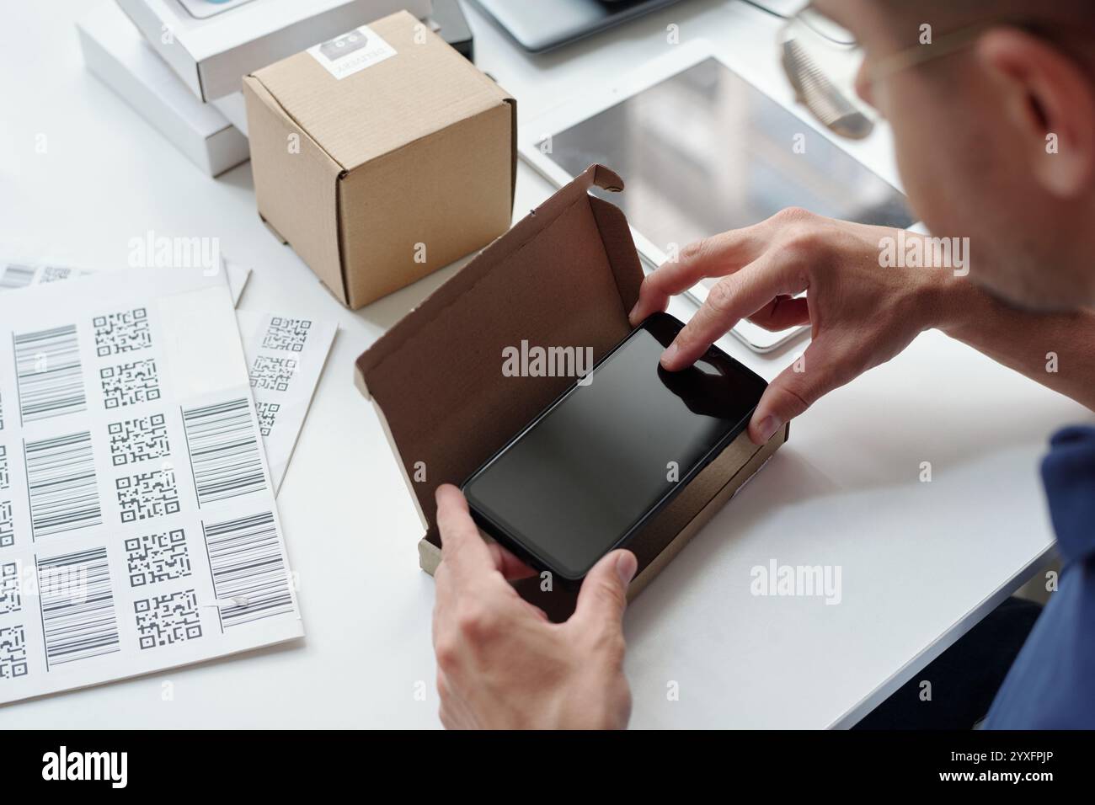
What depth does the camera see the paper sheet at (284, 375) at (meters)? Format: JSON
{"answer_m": 0.803}
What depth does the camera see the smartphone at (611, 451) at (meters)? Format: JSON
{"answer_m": 0.729}
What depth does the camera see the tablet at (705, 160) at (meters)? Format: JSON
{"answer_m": 0.902}
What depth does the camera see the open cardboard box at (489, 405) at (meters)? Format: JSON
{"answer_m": 0.731}
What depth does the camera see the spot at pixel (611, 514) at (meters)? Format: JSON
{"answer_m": 0.710}
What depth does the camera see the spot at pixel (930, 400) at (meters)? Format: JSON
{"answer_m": 0.804}
